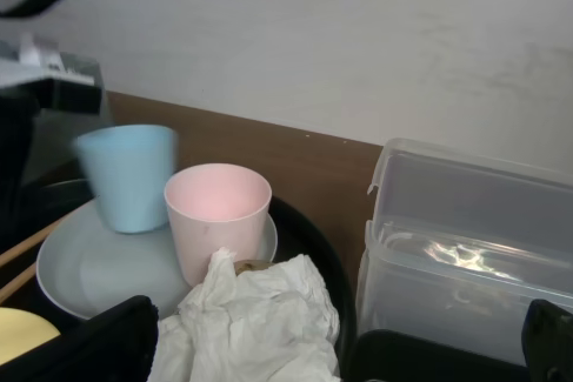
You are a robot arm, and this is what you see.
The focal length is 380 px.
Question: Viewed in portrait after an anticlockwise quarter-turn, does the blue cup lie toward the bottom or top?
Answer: Bottom.

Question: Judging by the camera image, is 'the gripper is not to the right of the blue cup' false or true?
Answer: False.

